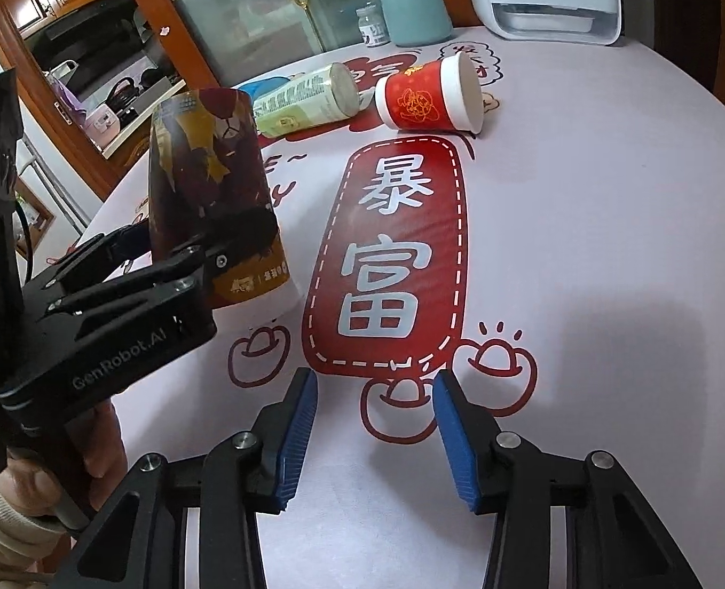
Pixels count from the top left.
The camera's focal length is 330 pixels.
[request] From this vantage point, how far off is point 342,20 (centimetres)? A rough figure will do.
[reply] Roughly 55 cm.
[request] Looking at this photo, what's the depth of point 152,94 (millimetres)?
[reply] Roughly 1290 mm.
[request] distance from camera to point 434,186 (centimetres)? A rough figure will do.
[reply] Roughly 22 cm.
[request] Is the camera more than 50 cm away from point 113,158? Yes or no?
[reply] Yes.
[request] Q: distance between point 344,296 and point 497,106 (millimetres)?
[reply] Roughly 243 mm.
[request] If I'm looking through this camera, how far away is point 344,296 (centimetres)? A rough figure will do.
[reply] Roughly 19 cm.
